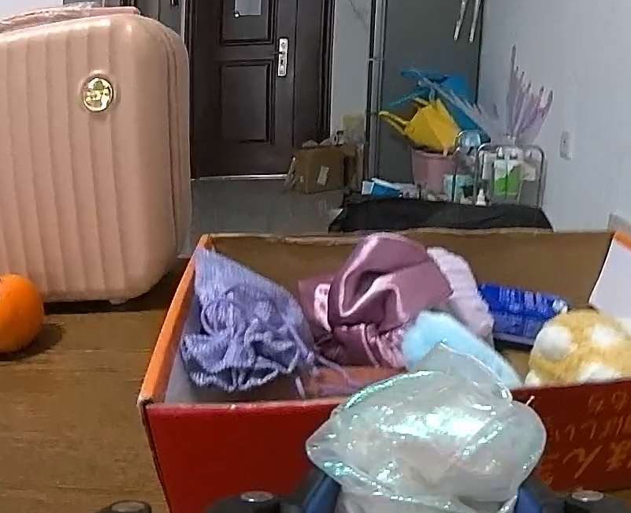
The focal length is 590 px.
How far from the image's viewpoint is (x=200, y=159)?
4757 millimetres

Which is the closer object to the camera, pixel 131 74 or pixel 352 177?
pixel 131 74

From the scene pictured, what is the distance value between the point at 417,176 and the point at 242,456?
8.777 feet

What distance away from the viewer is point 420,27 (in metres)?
2.796

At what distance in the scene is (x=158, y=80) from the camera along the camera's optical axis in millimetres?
436

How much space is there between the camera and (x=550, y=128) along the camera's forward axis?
190.9 cm

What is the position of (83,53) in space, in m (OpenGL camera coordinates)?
(-0.180, 0.154, -0.405)

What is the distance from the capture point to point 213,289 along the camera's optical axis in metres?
0.297

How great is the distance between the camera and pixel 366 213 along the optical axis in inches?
49.56

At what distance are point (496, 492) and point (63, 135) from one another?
41.3 centimetres

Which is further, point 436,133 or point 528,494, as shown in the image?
point 436,133

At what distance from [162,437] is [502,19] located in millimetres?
2657

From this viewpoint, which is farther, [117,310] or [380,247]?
[117,310]

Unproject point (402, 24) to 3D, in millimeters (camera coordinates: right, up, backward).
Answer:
(393, 1177, -2792)

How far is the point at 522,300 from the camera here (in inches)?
15.69

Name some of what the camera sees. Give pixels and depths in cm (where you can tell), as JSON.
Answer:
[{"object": "yellow-white plush toy", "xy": [601, 343], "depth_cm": 28.4}, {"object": "mauve satin cloth", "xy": [373, 295], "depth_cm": 32.4}, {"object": "red cardboard box", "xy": [585, 429], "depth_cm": 22.6}, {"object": "purple knit pouch", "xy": [239, 327], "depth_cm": 28.0}, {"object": "shiny clear plastic pouch", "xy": [428, 477]}, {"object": "pink suitcase", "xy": [26, 154], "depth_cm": 42.6}]

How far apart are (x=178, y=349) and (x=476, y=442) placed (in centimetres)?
17.7

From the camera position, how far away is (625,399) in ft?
0.728
